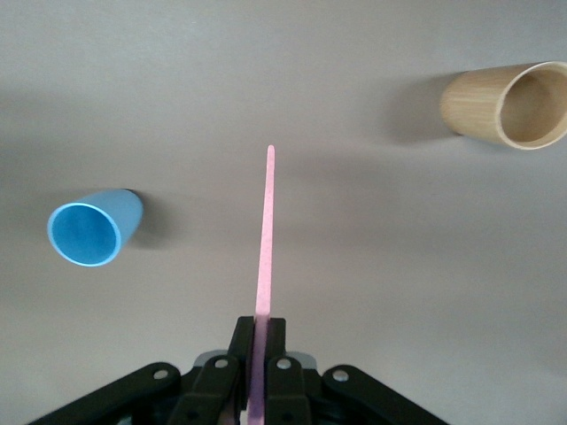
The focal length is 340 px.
Camera distance of pixel x=502, y=45? Roughly is fine. 42 cm.
Could you estimate how far pixel x=75, y=220 is from the camera? Roughly is fine. 42 cm.
Depth of pixel x=131, y=42 from the viewer? Roughly is fine. 42 cm.
Does the camera see pixel x=368, y=75 from a shorter distance than pixel x=287, y=320? Yes.
Is the distance from the camera to pixel x=551, y=390 smaller than the distance from the camera to pixel x=531, y=57? No.
